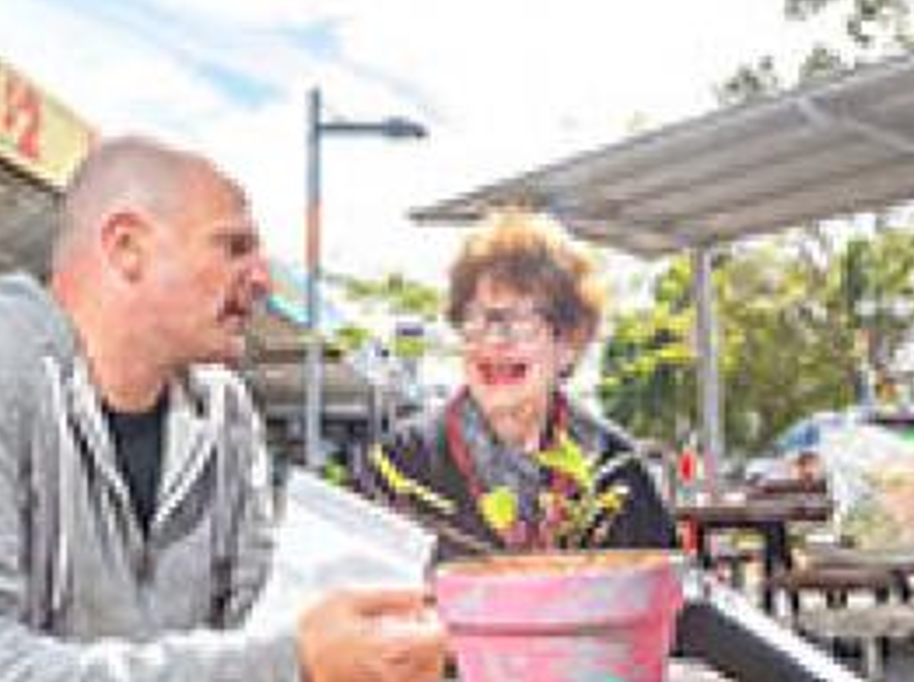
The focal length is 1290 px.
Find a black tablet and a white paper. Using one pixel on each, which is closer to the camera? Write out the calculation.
Black tablet: pixel (796, 680), depth ≈ 103.0 cm
White paper: pixel (337, 550), depth ≈ 121.7 cm
Depths: 103.0 < 121.7
Answer: black tablet
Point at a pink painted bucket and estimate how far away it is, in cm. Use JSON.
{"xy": [562, 666], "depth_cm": 89.9}
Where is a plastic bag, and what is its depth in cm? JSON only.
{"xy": [884, 491], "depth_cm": 307.3}
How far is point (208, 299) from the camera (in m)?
1.43
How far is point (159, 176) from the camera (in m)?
1.42
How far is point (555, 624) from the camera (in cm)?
88.8
